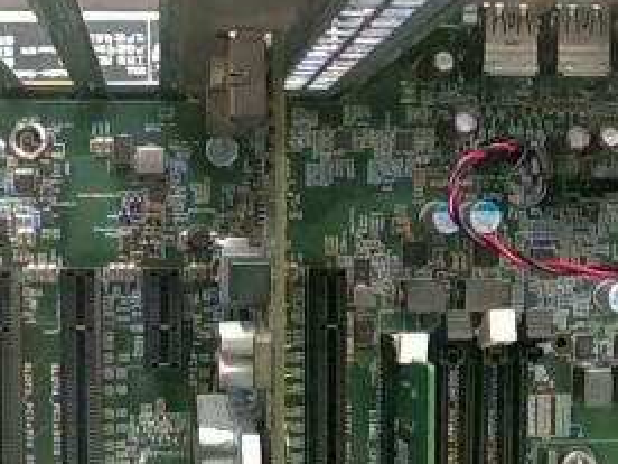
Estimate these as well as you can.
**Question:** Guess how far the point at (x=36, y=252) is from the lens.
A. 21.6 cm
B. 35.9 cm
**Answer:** A

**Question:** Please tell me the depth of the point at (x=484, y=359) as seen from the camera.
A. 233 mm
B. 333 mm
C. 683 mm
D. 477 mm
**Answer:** A

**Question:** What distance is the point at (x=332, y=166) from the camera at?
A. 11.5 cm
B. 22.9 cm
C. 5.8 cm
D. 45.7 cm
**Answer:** B

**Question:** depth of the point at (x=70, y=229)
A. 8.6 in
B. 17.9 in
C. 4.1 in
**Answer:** A

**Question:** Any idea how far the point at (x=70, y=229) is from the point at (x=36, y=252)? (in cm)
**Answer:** 1.0 cm

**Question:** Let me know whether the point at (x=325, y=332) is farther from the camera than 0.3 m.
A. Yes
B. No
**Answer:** B

